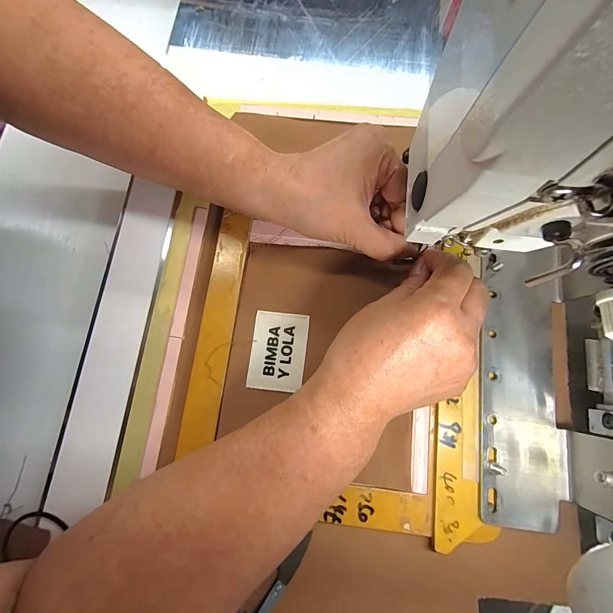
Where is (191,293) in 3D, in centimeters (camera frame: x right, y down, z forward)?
(-9.1, -1.0, 25.3)

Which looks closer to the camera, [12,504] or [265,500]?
[265,500]

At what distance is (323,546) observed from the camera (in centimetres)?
21.6

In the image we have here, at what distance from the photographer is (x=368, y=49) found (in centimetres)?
30.9

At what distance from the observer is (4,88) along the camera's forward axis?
19.4 cm

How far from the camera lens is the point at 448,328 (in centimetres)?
17.3

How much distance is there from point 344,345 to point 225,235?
136mm

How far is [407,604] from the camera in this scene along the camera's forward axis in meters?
0.20

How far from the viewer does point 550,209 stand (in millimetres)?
111

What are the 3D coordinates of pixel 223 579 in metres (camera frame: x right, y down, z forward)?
(-0.042, 0.136, 0.158)

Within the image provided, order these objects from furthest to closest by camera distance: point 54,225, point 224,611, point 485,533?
point 54,225 → point 485,533 → point 224,611

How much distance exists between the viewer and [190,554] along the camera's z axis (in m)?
0.16

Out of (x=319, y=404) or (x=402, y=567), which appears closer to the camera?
(x=319, y=404)

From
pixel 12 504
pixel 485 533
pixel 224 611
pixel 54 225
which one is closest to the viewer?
pixel 224 611

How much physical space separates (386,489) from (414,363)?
102mm

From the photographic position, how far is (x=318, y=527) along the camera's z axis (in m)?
0.22

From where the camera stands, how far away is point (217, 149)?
200 mm

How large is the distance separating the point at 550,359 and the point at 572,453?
61 mm

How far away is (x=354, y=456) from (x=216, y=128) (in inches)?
8.61

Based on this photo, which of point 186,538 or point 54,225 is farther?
point 54,225

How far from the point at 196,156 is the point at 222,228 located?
6.4 cm

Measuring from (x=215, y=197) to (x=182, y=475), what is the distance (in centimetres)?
17.9

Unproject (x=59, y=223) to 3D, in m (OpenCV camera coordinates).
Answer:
(-0.228, -0.077, 0.293)
